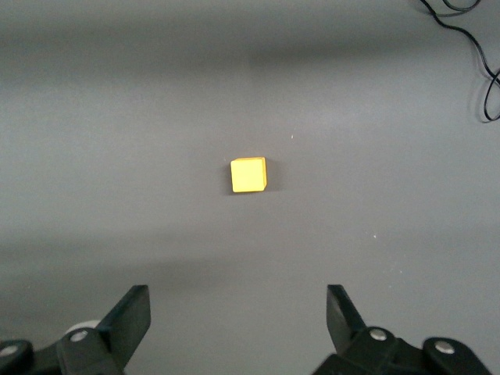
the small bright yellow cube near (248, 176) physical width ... 5.4 cm
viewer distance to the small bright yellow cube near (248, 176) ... 48.0 cm
